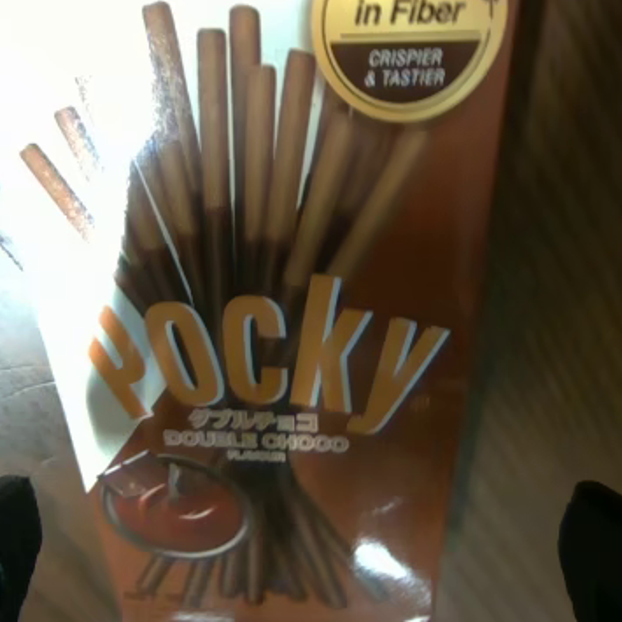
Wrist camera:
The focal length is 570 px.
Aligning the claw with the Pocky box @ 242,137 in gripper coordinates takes 0.7 cm left and 5.8 cm up.
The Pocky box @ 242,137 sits 6.0 cm from the gripper's fingertips.
